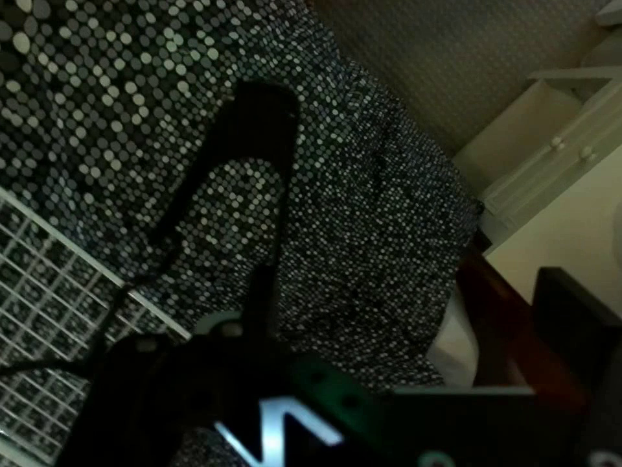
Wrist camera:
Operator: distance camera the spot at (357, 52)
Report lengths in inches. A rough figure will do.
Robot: From where the picture was taken, the spot at (357, 52) is about 48 inches away.
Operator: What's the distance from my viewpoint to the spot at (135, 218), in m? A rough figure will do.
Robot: Looking through the camera, the spot at (135, 218) is about 0.60 metres away.
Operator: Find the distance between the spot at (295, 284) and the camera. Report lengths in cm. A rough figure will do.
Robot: The camera sees the spot at (295, 284) at a depth of 63 centimetres.
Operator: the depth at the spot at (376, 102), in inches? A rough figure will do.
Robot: The estimated depth of the spot at (376, 102) from the camera is 27 inches.
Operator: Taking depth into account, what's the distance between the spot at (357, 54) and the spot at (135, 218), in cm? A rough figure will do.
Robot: Going straight from the spot at (357, 54) to the spot at (135, 218) covers 84 centimetres.
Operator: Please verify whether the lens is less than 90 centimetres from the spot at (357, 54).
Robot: No
